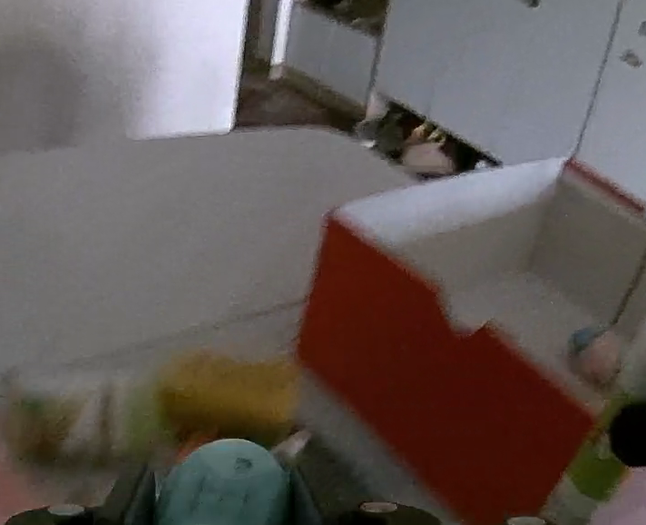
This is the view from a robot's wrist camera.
Give me the depth of the spot at pixel [373, 42]. (in cm) Just the number.
265.0

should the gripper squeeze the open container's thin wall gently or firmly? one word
Gently

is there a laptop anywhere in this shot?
No, no laptop visible

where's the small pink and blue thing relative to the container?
The small pink and blue thing is inside the open container.

Judge whether the box at pixel [428, 346] lies more than 10 cm away from the camera. Yes or no?
yes

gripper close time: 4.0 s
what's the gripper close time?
4.0 s

